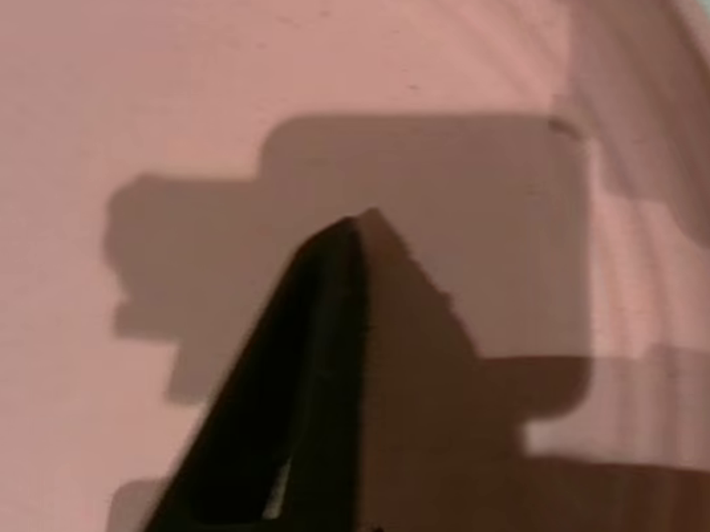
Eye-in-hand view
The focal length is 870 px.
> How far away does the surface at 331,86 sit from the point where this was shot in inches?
5.6 inches
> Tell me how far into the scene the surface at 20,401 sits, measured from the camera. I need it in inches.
5.8 inches
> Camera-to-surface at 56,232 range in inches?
5.9 inches
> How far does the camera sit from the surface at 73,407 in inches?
5.7 inches
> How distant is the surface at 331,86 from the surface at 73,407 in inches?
2.6 inches
